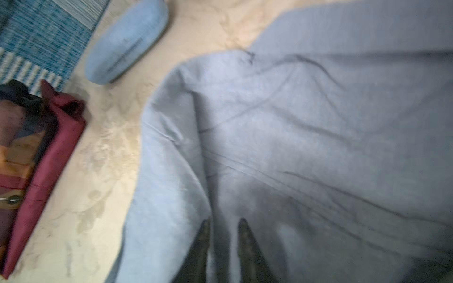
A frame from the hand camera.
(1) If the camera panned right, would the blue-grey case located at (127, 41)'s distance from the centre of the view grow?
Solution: Yes.
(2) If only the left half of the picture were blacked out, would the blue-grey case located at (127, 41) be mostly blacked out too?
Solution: Yes.
